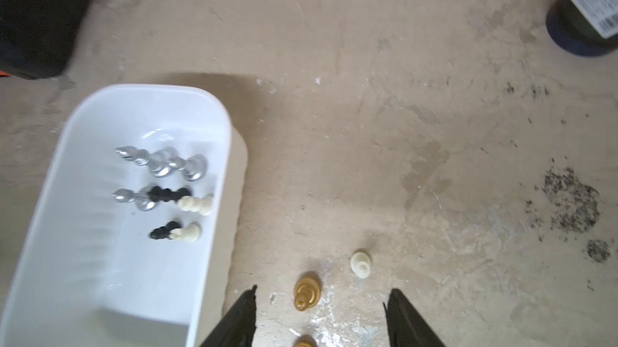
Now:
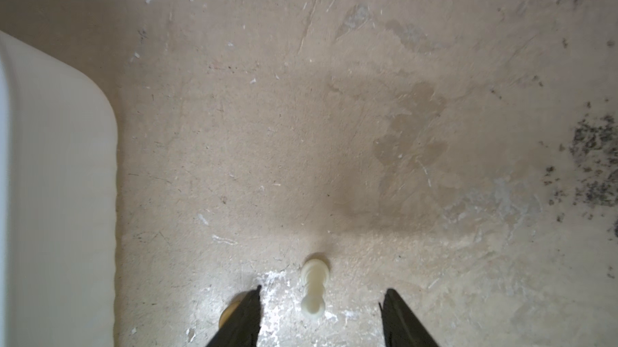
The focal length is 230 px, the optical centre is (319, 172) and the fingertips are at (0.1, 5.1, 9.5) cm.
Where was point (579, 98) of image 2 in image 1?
[545, 155]
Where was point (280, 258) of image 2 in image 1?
[337, 250]
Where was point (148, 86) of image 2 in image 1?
[265, 137]
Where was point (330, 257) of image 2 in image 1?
[370, 252]
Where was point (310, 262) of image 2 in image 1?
[357, 254]
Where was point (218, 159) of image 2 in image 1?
[302, 182]
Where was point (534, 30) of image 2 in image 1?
[507, 112]
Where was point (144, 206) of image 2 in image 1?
[253, 208]
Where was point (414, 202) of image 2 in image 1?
[429, 218]
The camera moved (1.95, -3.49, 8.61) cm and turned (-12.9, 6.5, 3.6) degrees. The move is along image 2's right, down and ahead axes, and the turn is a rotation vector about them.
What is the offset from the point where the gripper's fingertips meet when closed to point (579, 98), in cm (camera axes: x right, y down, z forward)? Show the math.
Same point in image 1: (545, 155)
Lens distortion: small
With the camera's turn undone = (545, 155) rotated by (12.9, -6.5, -3.6) degrees = (505, 93)
Parallax in x = 505 − 579 = -74 px
Pixels from centre = 505 − 319 = 186 px
Depth = (focal length × move right − pixels from centre × move ahead) / parallax = (230 × 1.95 − 186 × 8.61) / (-74) = (448.5 − 1601.46) / (-74) = -1152.96 / (-74) = 15.6 cm
Right of the camera ≈ 17.7 cm
Down from the camera ≈ -4.6 cm
From the fingertips = (right, down, depth) − fingertips = (17.7, -4.6, 15.6) − (0.1, 5.1, 9.5) = (17.6, -9.7, 6.1) cm
Between the fingers? no
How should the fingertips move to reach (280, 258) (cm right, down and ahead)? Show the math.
Same point in image 1: (337, 250)
Lens distortion: small
With the camera's turn undone = (337, 250) rotated by (12.9, -6.5, -3.6) degrees = (314, 195)
Parallax in y = 195 − 258 = -63 px
Pixels from centre = 195 − 172 = 23 px
Depth = (focal length × move down − pixels from centre × move ahead) / parallax = (230 × (-3.49) − 23 × 8.61) / (-63) = (-802.7 − 198.03) / (-63) = -1000.73 / (-63) = 15.9 cm
Right of the camera ≈ -2.7 cm
Down from the camera ≈ 5.6 cm
From the fingertips = (right, down, depth) − fingertips = (-2.7, 5.6, 15.9) − (0.1, 5.1, 9.5) = (-2.8, 0.5, 6.4) cm
Between the fingers? no
